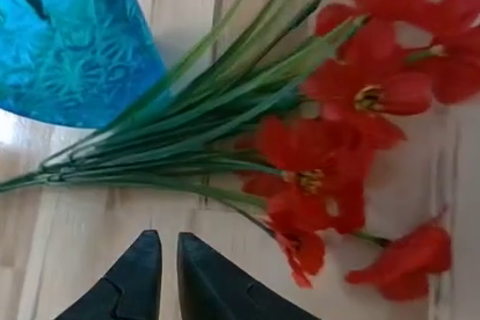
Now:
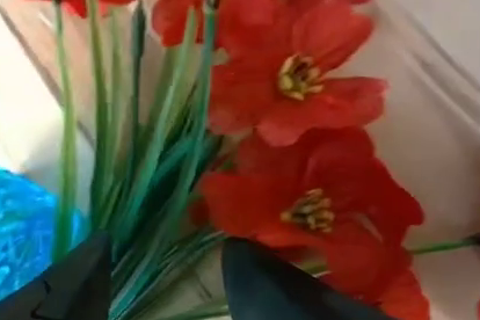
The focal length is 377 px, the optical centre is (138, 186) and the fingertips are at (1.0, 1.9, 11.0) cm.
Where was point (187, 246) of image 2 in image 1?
[217, 158]
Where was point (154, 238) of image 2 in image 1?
[198, 135]
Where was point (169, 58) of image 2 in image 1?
[308, 41]
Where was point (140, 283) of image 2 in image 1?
[161, 155]
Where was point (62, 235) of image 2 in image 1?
[145, 99]
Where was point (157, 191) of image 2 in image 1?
[231, 110]
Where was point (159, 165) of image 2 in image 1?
[243, 97]
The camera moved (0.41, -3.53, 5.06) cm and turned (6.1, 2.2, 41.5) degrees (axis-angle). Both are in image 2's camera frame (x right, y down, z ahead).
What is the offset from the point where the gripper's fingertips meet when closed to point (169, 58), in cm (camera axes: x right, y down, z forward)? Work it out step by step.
Same point in image 1: (308, 41)
Lens distortion: small
Without the rotation = (308, 41) rotated by (-6.1, -2.2, -41.5) degrees = (168, 18)
Parallax in y = 18 − 58 = -40 px
Pixels from centre = 18 − 186 = -168 px
Depth = (focal length × move down − pixels from centre × move ahead) ÷ parallax = (377 × (-3.53) − (-168) × 5.06) ÷ (-40) = (-1330.81 − (-850.08)) ÷ (-40) = -480.73 ÷ (-40) = 12.0 cm
Right of the camera = (x − centre x) × depth ÷ focal length = (169 − 138) × 12.0 ÷ 377 = 1.0 cm
Down from the camera = (y − centre y) × depth ÷ focal length = (58 − 186) × 12.0 ÷ 377 = -4.1 cm
From the fingertips = (right, down, depth) − fingertips = (1.0, -4.1, 12.0) − (1.0, 1.9, 11.0) = (0.0, -6.0, 1.0) cm
Would closing now pinch that exact spot? no
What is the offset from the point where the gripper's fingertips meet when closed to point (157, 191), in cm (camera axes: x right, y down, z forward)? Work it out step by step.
Same point in image 1: (231, 110)
Lens distortion: small
Without the rotation = (231, 110) rotated by (-6.1, -2.2, -41.5) degrees = (157, 112)
Parallax in y = 112 − 191 = -79 px
Pixels from centre = 112 − 186 = -74 px
Depth = (focal length × move down − pixels from centre × move ahead) ÷ parallax = (377 × (-3.53) − (-74) × 5.06) ÷ (-79) = (-1330.81 − (-374.44)) ÷ (-79) = -956.37 ÷ (-79) = 12.1 cm
Right of the camera = (x − centre x) × depth ÷ focal length = (157 − 138) × 12.1 ÷ 377 = 0.6 cm
Down from the camera = (y − centre y) × depth ÷ focal length = (191 − 186) × 12.1 ÷ 377 = 0.2 cm
From the fingertips = (right, down, depth) − fingertips = (0.6, 0.2, 12.1) − (1.0, 1.9, 11.0) = (-0.4, -1.7, 1.1) cm
Would closing now pinch that exact spot? no
